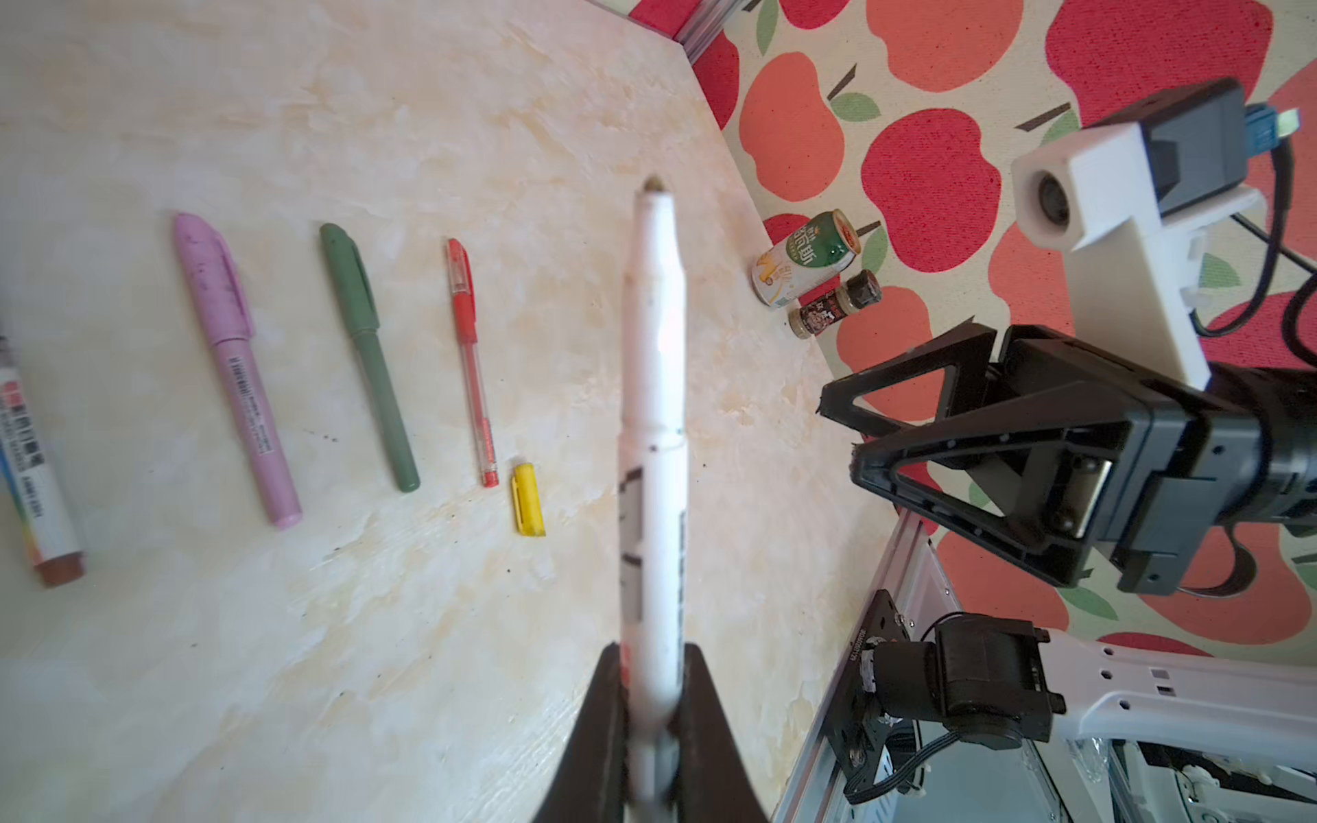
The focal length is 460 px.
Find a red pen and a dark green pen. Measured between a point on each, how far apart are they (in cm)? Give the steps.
Red pen: pixel (459, 267), depth ≈ 29.4 cm
Dark green pen: pixel (354, 295), depth ≈ 24.2 cm
Difference across the image ≈ 4.4 cm
Depth difference = 29.4 − 24.2 = 5.2 cm
Total distance = √(difference across the image² + depth difference²) = √(4.4² + 5.2²) = 6.8 cm
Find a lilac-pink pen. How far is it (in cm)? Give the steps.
Location: (203, 252)
Edges: (193, 215), (290, 526)
Span in the image = √((290 − 193)² + (526 − 215)²) = 326 px
True span ≈ 13.7 cm
Distance from the camera = focal length × true span / span in the image = 460 × 13.7 / 326 = 19.3 cm
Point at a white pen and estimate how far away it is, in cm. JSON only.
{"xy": [651, 444], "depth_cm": 6.2}
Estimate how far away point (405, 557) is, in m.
0.230
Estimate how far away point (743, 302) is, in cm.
54.6
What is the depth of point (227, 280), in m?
0.208
